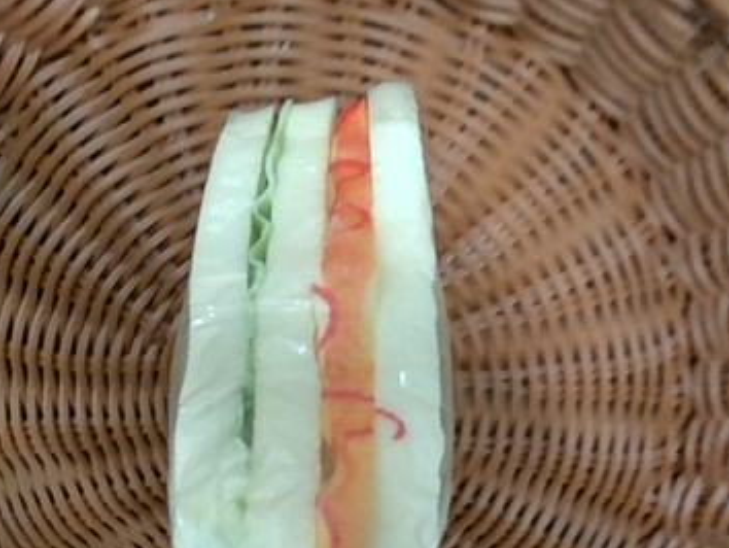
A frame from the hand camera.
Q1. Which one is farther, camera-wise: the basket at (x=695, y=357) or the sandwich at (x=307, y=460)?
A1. the basket

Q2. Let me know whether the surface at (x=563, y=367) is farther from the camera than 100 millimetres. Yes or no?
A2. yes

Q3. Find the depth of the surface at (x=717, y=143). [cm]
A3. 19.1 centimetres

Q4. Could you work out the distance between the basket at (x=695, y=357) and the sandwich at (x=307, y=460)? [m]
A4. 0.136 metres

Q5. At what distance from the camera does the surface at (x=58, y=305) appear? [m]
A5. 0.225 metres

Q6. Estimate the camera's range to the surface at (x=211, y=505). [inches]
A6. 5.1 inches

